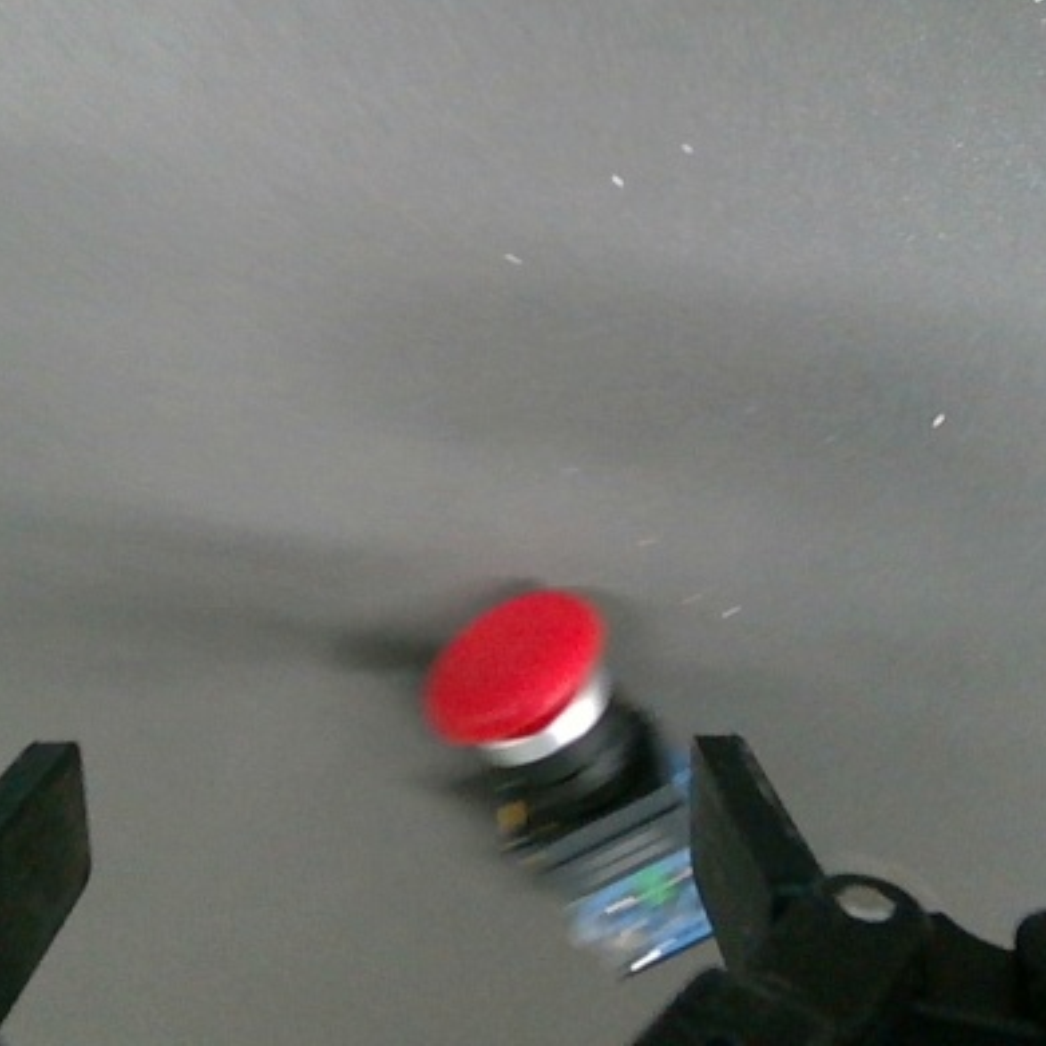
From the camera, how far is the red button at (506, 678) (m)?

roughly 0.206 m

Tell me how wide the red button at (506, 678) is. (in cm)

roughly 3.9 cm

